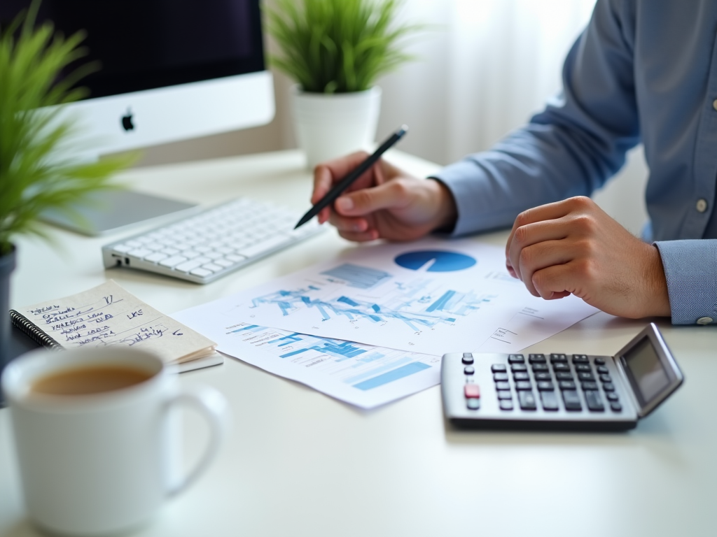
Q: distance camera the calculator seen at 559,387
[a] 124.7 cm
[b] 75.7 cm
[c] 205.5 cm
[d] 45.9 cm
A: [b]
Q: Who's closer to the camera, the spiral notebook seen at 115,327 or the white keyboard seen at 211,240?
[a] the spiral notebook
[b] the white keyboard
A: [a]
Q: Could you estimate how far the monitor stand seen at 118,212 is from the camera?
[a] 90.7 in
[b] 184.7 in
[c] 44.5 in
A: [c]
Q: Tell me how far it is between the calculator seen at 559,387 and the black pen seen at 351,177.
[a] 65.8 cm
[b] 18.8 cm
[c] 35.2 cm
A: [c]
